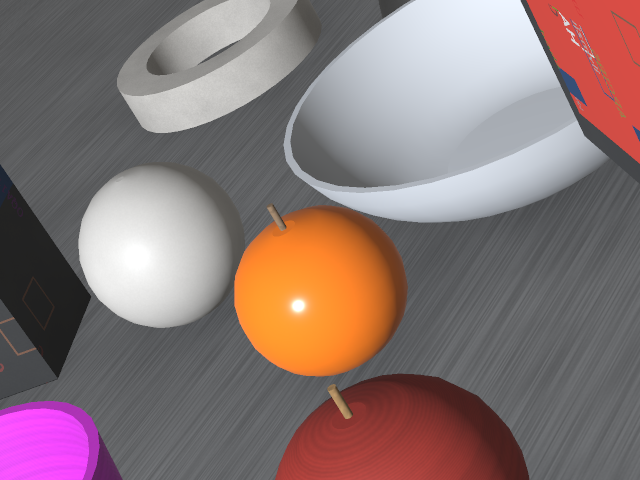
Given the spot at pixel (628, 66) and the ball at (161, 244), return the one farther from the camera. the ball at (161, 244)
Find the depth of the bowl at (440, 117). around 66.5cm
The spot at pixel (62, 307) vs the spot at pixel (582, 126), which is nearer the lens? the spot at pixel (582, 126)
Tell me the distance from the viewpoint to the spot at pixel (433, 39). around 68.0cm
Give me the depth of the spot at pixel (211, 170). around 75.8cm
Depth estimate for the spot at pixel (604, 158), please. around 55.4cm
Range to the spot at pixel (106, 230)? around 60.7cm
